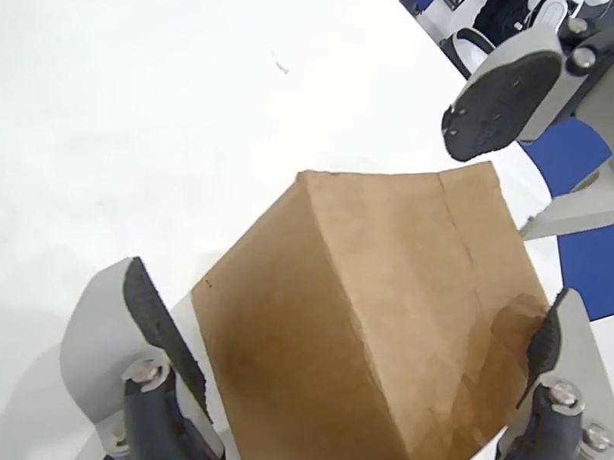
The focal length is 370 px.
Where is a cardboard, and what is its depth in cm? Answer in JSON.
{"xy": [370, 321], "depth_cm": 8.7}
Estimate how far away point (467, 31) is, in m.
2.106
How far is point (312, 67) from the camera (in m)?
0.265
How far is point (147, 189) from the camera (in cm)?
15.0
